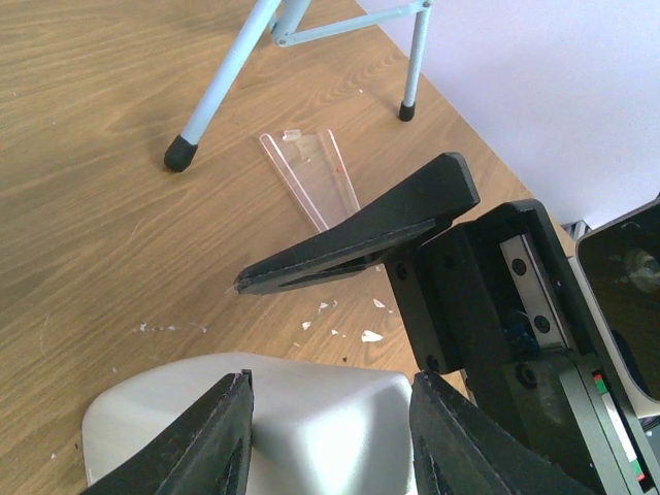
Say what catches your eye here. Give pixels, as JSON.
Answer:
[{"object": "clear tapered cover", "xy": [316, 180]}]

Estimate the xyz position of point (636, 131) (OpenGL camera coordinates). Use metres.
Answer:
(0.421, 0.164, -0.546)

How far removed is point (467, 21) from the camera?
0.574 meters

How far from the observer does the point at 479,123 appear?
64.5 cm

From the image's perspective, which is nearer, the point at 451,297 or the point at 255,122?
the point at 451,297

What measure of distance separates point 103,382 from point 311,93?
351mm

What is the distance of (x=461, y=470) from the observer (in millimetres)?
66

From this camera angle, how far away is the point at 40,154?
0.893ft

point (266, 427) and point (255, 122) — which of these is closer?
point (266, 427)

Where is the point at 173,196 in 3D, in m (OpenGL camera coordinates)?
(-0.119, 0.043, -0.311)

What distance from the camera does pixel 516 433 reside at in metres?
0.131

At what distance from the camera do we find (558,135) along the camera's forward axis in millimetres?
597

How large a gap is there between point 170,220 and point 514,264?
0.246 metres

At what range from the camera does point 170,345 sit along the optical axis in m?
0.265

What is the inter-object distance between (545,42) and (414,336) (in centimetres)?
55.2

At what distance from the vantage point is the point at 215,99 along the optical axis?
0.294m

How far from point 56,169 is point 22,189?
0.083ft
